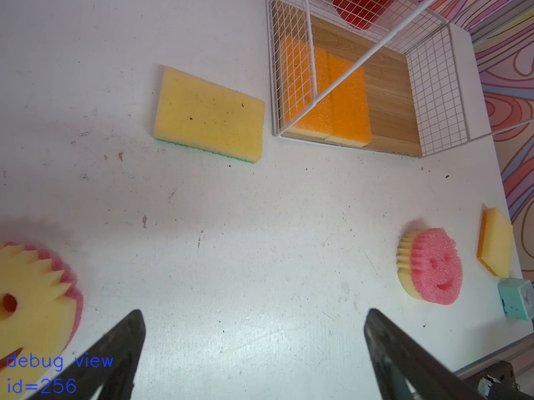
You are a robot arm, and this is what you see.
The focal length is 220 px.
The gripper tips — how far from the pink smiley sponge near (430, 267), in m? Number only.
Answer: 0.347
